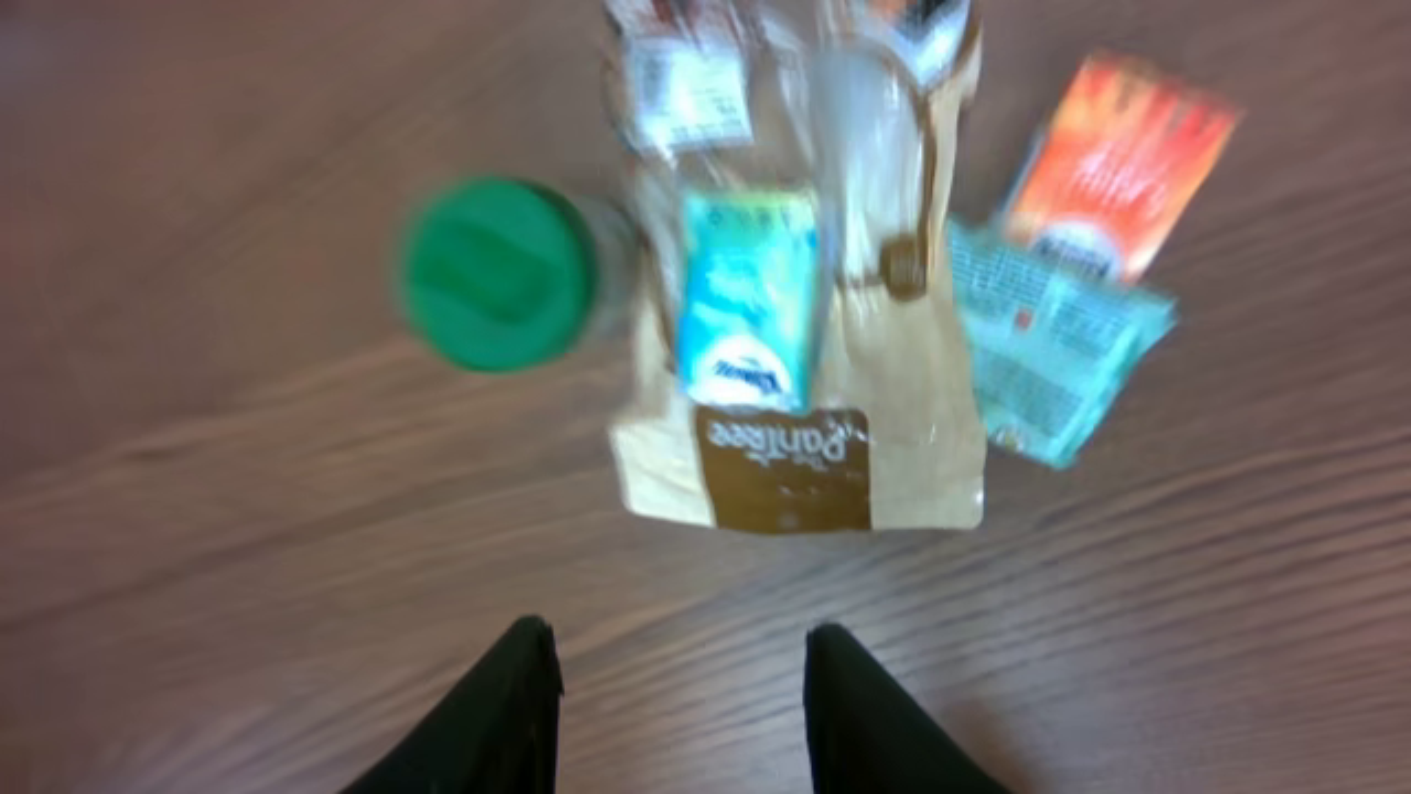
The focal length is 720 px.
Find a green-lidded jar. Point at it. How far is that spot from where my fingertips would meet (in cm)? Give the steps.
Where the fingertips would meet: at (697, 656), depth ≈ 9.5 cm
Green-lidded jar: at (521, 252), depth ≈ 23.6 cm
Ahead = object depth - fingertip depth = 23.6 - 9.5 = 14.1 cm
Right of the fingertips ≈ -5.8 cm
Down from the fingertips ≈ -8.1 cm
Total distance = √(ahead² + right² + down²) = √(14.1² + (-5.8)² + (-8.1)²) = 17.3 cm
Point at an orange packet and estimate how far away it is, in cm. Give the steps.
Pixel: (1125, 155)
Edges: (1048, 129), (1182, 206)
Apparent size = √((1182 - 1048)² + (206 - 129)²) = 155 px
Physical size ≈ 5.1 cm
Distance from the camera = focal length × physical size / apparent size = 720 × 5.1 / 155 = 23.7 cm
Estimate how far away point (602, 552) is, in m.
0.344
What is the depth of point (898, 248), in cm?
24.7
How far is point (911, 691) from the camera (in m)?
0.328
